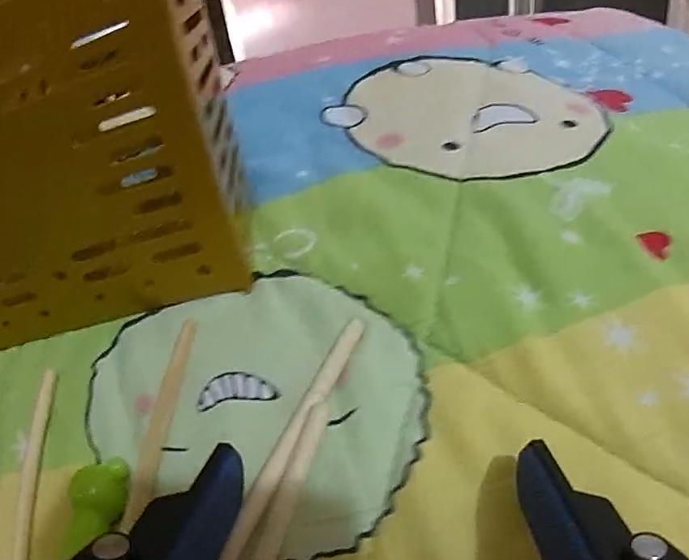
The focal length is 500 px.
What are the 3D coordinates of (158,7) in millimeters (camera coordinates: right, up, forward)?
(-55, 80, 124)

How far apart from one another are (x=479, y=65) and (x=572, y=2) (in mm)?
1246

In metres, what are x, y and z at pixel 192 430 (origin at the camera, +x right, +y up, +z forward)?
(-0.048, -0.046, 0.146)

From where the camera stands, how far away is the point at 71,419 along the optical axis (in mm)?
155

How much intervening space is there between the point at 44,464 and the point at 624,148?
0.28 m

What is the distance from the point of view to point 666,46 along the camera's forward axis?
0.971ft

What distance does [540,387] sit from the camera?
0.14 meters

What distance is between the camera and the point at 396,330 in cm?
16.3

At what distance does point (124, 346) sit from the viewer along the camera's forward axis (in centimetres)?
17.5

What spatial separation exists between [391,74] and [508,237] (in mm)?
164

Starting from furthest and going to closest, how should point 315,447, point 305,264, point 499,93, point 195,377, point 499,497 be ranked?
point 499,93, point 305,264, point 195,377, point 315,447, point 499,497

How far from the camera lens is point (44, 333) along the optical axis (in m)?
0.19

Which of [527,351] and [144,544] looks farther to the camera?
[527,351]

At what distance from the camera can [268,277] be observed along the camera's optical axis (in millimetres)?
192

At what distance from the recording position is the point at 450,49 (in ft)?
1.05

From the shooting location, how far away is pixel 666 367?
0.13m

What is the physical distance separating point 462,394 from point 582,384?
0.120 feet

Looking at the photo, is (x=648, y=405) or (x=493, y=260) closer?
(x=648, y=405)

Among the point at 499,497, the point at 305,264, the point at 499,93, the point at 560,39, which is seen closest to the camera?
the point at 499,497

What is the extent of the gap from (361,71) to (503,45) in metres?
0.11

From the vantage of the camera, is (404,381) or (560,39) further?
(560,39)

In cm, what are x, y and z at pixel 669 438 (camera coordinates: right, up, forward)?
(9.2, -4.4, 11.5)

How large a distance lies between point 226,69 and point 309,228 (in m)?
0.21
